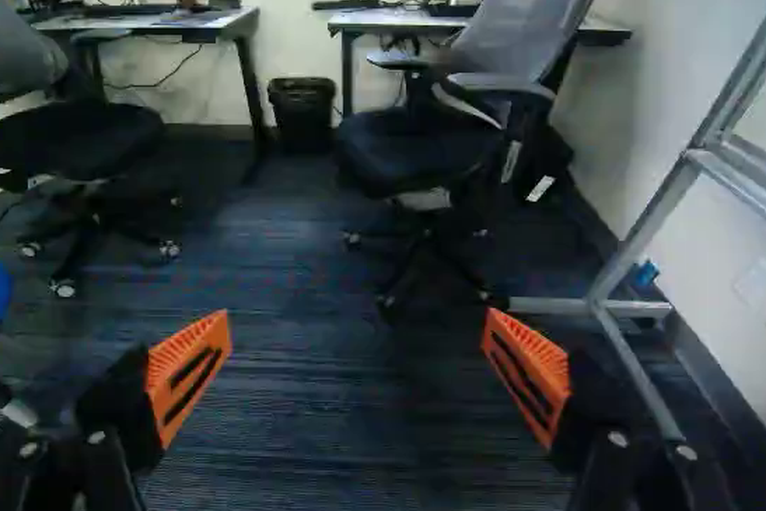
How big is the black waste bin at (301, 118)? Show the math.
Actual size: about 41.7 cm
Endpoints: (301, 79), (301, 153)
Size in pixels = 153 - 79 = 74 px
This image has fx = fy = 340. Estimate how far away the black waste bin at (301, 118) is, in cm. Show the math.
Distance = focal length * actual size / size in pixels = 340 * 41.7 / 74 = 191.6 cm
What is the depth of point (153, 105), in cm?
219.8
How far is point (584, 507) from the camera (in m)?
0.085
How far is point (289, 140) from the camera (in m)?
2.025
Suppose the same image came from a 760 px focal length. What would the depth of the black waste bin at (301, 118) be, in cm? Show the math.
Distance = focal length * actual size / size in pixels = 760 * 41.7 / 74 = 428.3 cm
